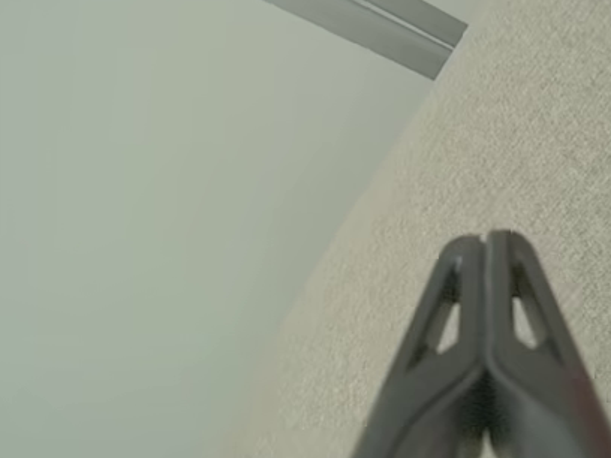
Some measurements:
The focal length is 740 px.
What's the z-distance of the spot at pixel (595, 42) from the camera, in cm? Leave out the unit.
27.2
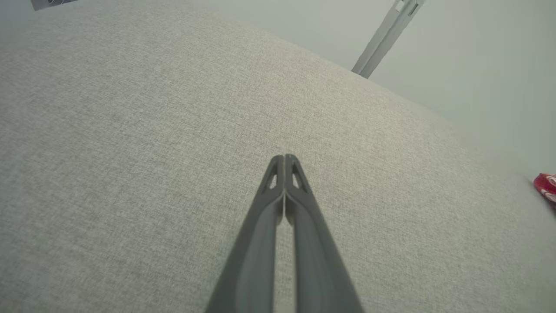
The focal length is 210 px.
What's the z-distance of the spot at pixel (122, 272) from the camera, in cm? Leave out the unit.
11.6
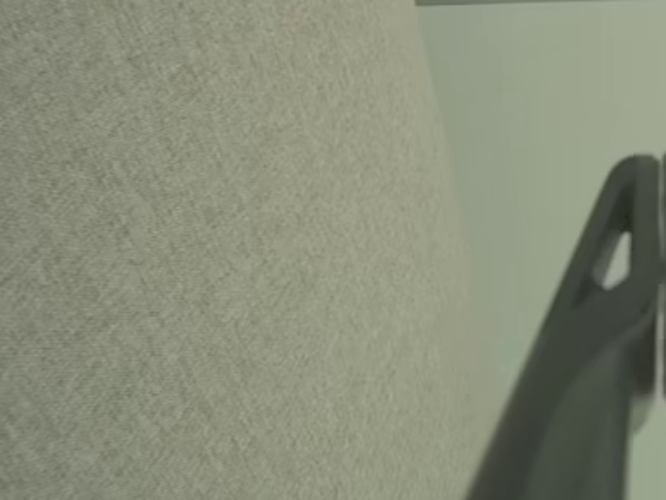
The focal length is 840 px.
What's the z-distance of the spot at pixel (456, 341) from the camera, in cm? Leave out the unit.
50.7
